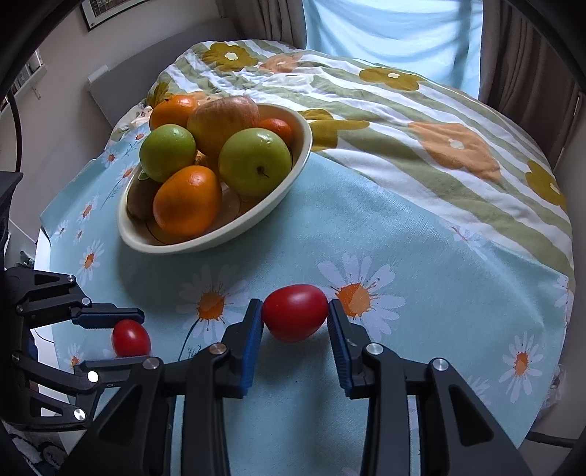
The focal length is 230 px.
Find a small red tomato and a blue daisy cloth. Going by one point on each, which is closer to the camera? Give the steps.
Small red tomato: at (293, 311), depth: about 10.6 cm
Blue daisy cloth: at (430, 290), depth: about 12.9 cm
Depths: 10.6 < 12.9
Closer: small red tomato
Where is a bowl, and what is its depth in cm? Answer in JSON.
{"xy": [135, 230], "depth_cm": 16.5}
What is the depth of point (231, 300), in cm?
14.7
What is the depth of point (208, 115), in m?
0.159
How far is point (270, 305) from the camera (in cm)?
11.3
